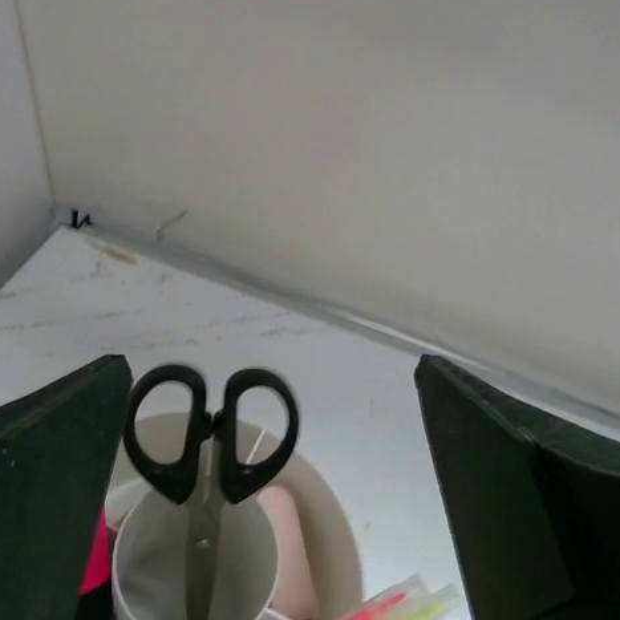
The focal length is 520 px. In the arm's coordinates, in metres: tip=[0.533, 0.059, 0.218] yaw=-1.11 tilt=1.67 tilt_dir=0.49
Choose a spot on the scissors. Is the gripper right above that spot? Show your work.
Scissors: at (181, 481)
Going straight down, the gripper lands at: (242, 447)
Offset right in the image ≈ -0.018 m
Offset up in the image ≈ -0.008 m
Image right, in the arm's axes = (cos(yaw), sin(yaw)) = (cos(-1.11), sin(-1.11)) = (0.445, -0.896)
Image up, in the arm's axes = (-sin(yaw), cos(yaw)) = (0.896, 0.445)
Move = offset right * image right + offset up * image up = -0.018 * (0.445, -0.896) + (-0.008) * (0.896, 0.445) = (-0.015, 0.013) m
New position = tip + move = (0.533, 0.059) + (-0.015, 0.013) = (0.518, 0.072) m
Distance to move = sqrt((-0.015)^2 + 0.013^2) = 0.01985 m
Lined up (within 0.02 m)? 0.01985 < 0.02, so yes
